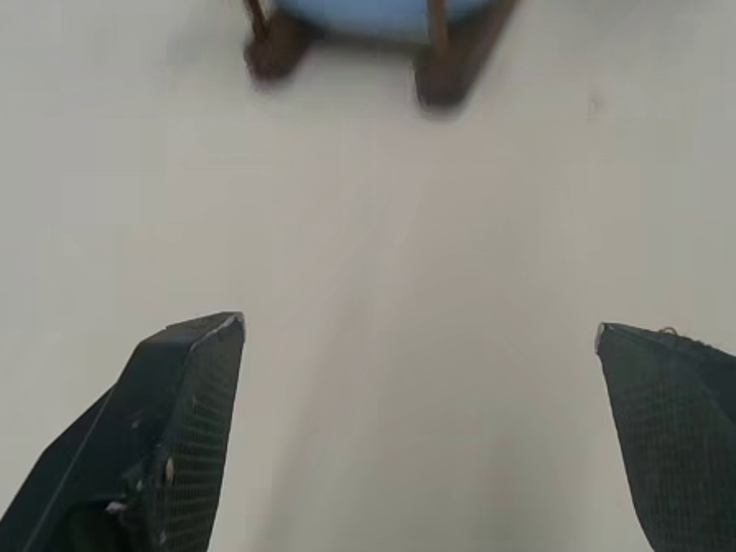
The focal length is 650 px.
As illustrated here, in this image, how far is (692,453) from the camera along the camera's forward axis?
0.241 feet

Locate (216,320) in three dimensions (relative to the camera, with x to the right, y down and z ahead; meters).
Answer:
(-0.022, 0.007, 0.097)

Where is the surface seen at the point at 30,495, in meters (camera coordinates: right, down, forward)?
(-0.032, 0.021, 0.060)

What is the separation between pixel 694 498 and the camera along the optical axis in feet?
0.239

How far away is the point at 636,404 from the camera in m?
0.090

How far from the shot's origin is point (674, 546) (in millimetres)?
77

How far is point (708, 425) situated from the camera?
7.0 centimetres

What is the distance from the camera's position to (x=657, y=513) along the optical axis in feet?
0.267

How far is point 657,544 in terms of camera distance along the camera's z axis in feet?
0.266

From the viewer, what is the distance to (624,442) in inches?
3.67

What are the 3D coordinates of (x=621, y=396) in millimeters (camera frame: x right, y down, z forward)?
(38, 18, 96)

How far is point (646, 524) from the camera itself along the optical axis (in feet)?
0.277
